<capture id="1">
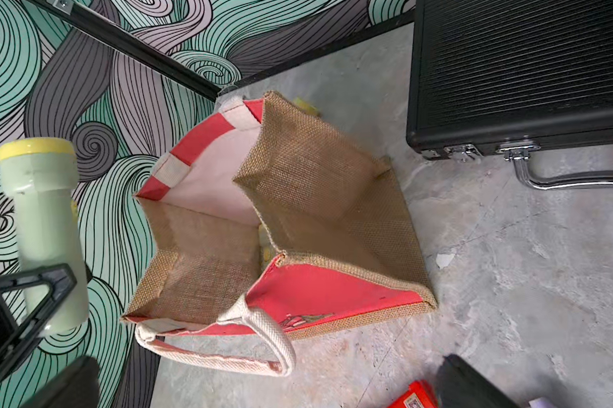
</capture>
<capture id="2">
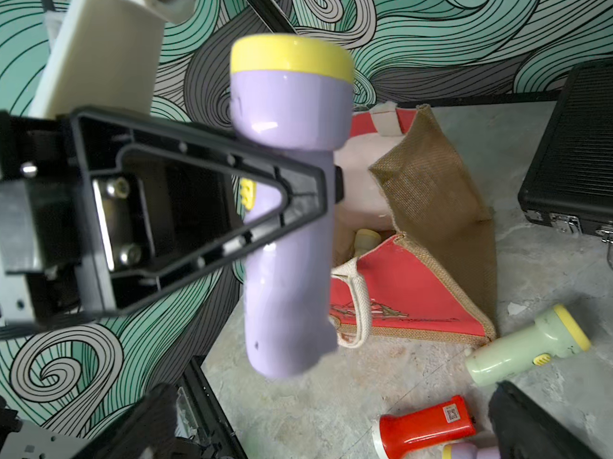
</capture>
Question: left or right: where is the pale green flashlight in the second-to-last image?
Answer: left

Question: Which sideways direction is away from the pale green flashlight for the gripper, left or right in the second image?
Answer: left

